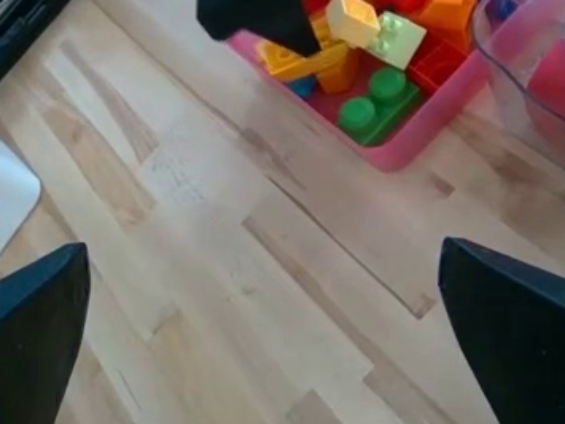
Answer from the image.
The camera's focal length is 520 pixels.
camera depth of the point at (561, 365) - 3 in
depth to the point at (182, 404) - 16 in
the point at (204, 67) camera depth - 20 in
the point at (460, 270) depth value - 4 in
depth to the point at (314, 333) - 16 in
depth of the point at (516, 281) - 4 in
